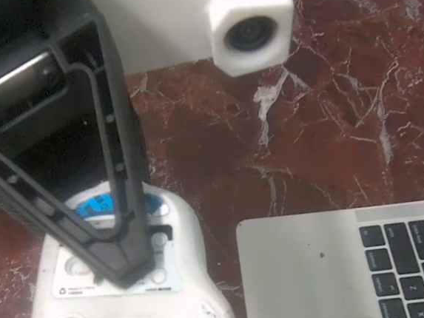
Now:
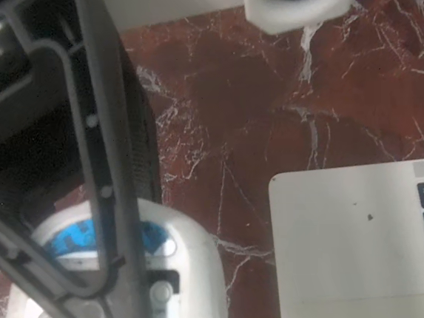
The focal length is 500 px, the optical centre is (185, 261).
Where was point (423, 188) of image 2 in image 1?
[364, 231]
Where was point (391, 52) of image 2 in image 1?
[333, 123]
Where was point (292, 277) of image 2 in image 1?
[258, 306]
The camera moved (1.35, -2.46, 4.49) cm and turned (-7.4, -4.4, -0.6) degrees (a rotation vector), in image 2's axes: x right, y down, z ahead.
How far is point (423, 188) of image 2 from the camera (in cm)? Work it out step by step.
In image 1: (364, 231)
Lens distortion: small, but non-square pixels can throw off triangulation
Depth ≈ 31.8 cm
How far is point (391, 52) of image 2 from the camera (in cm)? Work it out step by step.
In image 1: (333, 123)
Lens distortion: small, but non-square pixels can throw off triangulation
Depth ≈ 36.5 cm
